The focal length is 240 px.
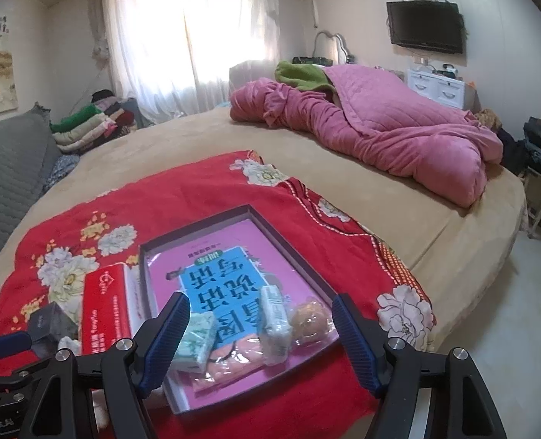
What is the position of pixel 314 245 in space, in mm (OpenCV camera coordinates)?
(71, 42, 373)

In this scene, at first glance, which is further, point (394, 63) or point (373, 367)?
point (394, 63)

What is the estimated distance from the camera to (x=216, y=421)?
18.1cm

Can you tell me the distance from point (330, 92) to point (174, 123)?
109.3cm

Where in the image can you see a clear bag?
[310, 320]

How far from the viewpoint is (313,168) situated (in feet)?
2.117

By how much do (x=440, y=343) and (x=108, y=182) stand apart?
3.571 ft

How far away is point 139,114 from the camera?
216.7 cm

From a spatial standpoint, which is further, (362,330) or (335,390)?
(335,390)

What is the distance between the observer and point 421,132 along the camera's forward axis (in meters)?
0.514

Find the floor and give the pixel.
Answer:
[517,316]

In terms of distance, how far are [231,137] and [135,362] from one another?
1.002 m

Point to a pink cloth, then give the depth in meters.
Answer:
[226, 366], 0.217 meters

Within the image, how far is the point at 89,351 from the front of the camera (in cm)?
16.1

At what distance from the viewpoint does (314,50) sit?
273.4cm

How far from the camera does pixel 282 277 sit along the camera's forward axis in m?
0.336

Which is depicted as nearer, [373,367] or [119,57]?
[373,367]

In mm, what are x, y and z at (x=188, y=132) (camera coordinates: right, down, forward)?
(-431, -470, 1160)

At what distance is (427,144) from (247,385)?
603 millimetres

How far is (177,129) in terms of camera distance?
1.271 meters
